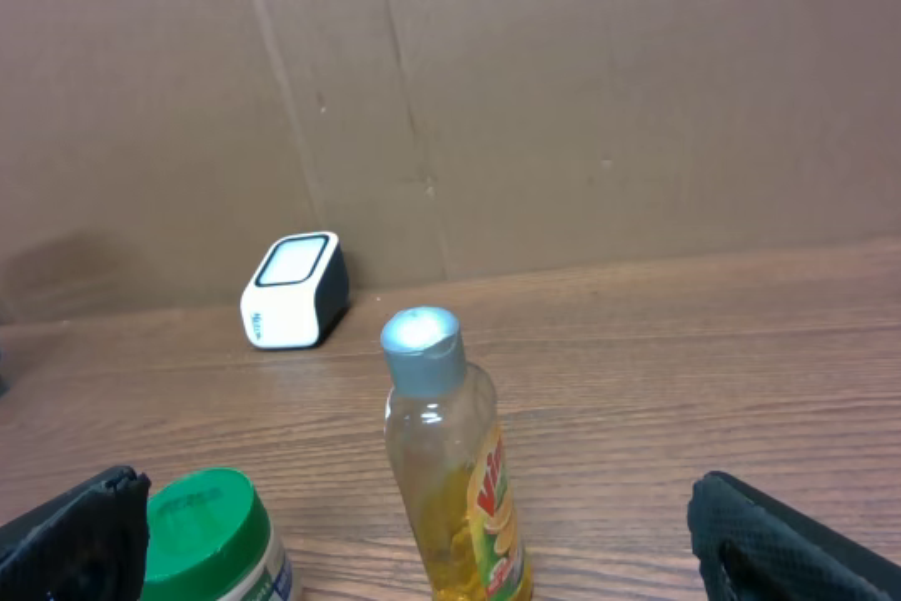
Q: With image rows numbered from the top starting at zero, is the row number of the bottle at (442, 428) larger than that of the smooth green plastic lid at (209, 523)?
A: no
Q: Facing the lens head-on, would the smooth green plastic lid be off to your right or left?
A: right
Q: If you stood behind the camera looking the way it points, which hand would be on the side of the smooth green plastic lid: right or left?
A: left
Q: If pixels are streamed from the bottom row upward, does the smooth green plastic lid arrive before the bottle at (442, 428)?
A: yes
